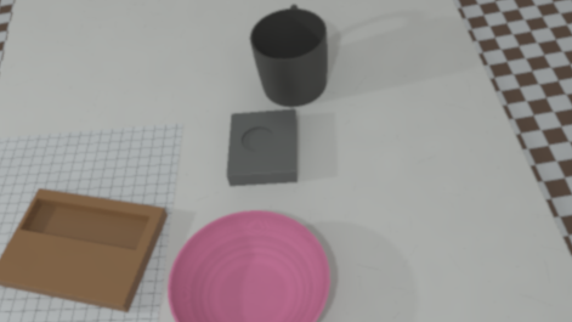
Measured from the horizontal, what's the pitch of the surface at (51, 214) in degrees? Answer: 0
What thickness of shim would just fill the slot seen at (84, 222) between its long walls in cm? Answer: 4.6
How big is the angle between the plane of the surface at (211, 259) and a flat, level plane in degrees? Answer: 36
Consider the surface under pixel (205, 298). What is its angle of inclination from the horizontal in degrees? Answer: 27
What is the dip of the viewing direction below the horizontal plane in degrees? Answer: 52
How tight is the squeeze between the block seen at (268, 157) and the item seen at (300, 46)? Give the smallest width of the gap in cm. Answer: 2.2
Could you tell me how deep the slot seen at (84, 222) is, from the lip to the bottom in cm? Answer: 1.4
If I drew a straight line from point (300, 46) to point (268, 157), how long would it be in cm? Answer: 18.9
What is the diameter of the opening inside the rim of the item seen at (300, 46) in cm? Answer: 9.1
